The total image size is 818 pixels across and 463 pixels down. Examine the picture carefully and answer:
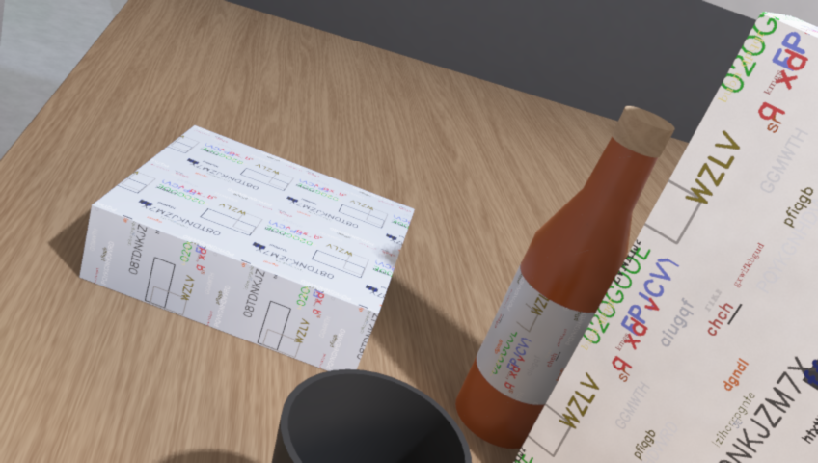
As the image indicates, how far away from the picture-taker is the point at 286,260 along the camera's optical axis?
514 mm

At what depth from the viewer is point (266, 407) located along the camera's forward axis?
476 mm

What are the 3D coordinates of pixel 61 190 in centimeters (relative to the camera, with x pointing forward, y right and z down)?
(60.3, -26.8, -3.2)

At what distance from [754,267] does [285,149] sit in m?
0.531

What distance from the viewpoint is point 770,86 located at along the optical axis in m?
0.353

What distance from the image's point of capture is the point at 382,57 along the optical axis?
1.215m

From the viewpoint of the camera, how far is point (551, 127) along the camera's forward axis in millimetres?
1195

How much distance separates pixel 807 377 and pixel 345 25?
992mm

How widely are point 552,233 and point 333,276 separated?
0.484ft

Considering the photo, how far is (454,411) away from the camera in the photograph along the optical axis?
53.4 cm

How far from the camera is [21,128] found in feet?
7.931

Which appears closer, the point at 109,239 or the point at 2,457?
the point at 2,457

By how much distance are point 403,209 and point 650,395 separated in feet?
0.921

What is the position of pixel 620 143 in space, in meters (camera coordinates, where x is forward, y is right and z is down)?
(0.439, 0.119, -0.050)

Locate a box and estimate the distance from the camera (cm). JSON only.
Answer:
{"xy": [250, 247], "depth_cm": 51.4}

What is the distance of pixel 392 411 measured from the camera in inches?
14.06

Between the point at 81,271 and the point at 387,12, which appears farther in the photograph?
the point at 387,12
